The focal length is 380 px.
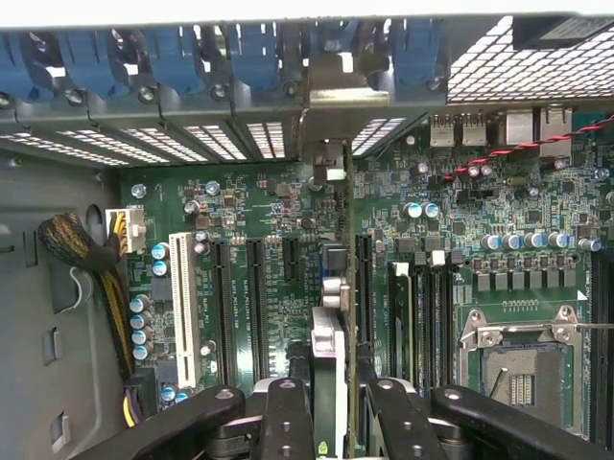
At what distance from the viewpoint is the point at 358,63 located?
10.4 centimetres

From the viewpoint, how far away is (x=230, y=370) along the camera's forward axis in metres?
0.220

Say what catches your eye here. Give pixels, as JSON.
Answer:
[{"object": "gpu", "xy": [331, 316]}]

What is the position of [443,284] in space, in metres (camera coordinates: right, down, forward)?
(0.080, 0.029, 0.218)

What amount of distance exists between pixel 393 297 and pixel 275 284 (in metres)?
0.068

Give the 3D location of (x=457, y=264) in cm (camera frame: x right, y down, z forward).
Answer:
(8.3, 1.6, 20.6)

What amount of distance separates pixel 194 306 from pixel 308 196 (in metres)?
0.090

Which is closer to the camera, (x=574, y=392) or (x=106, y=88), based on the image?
(x=106, y=88)

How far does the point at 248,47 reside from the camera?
94 millimetres

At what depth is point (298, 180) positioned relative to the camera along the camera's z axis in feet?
0.710

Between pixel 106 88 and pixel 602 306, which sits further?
pixel 602 306

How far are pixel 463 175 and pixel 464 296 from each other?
0.233 ft

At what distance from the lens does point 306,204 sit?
0.217 m

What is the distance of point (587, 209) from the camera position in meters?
0.223

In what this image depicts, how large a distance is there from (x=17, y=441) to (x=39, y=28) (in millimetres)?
147

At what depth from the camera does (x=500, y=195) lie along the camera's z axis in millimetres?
221

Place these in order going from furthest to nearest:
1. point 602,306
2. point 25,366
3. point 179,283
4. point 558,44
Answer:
point 602,306 > point 179,283 > point 25,366 > point 558,44

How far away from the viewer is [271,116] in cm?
11.6
